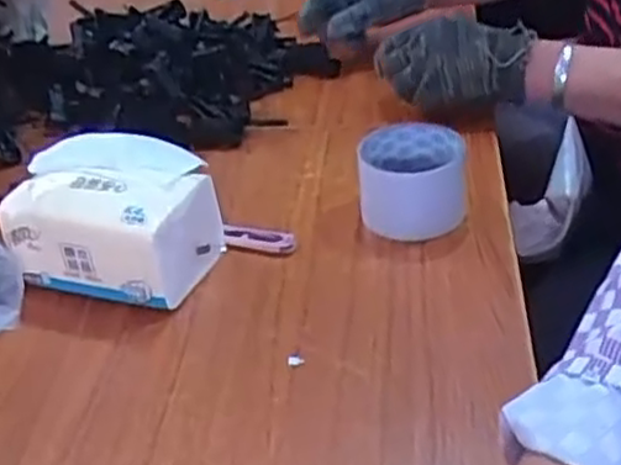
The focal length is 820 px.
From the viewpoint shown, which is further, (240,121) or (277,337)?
(240,121)

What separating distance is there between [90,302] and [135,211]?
86 millimetres

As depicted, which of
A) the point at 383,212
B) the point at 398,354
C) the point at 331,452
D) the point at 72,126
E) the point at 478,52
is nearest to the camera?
the point at 331,452

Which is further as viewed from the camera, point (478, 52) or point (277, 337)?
point (478, 52)

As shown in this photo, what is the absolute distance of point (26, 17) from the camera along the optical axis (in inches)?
41.56

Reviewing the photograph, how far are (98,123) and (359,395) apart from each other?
0.463 metres

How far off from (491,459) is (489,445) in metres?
0.011

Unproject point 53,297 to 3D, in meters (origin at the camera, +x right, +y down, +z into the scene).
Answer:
(-0.187, 0.048, 0.611)

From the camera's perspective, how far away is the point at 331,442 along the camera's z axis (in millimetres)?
479

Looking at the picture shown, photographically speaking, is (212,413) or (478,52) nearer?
(212,413)

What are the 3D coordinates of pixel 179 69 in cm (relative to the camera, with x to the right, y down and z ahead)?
(-13.7, -17.1, 86.9)

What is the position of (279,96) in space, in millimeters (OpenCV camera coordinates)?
(-32, -143, 867)

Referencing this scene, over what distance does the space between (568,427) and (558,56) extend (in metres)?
0.509

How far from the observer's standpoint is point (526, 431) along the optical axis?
12.84 inches

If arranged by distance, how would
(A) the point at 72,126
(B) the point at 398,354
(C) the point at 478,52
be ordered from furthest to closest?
1. (A) the point at 72,126
2. (C) the point at 478,52
3. (B) the point at 398,354

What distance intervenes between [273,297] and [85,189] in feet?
0.495

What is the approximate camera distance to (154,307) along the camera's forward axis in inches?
22.99

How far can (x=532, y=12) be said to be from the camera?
1.012 meters

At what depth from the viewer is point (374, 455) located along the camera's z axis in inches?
18.49

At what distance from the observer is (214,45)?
89.7 cm

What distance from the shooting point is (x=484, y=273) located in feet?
1.931

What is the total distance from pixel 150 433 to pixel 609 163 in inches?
22.08

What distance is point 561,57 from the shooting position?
742 mm
